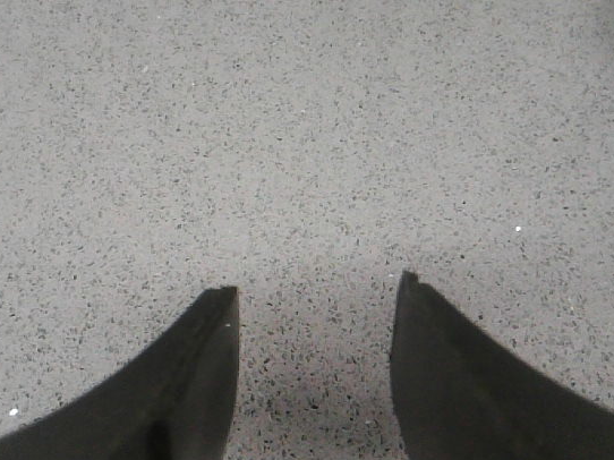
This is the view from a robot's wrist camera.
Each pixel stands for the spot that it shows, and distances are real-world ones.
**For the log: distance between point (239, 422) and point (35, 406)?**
About 10.6cm

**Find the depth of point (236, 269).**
About 31.3cm

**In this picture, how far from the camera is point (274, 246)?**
About 31.6cm

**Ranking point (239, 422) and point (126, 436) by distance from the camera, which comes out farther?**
Point (239, 422)

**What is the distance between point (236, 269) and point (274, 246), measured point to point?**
About 2.5cm

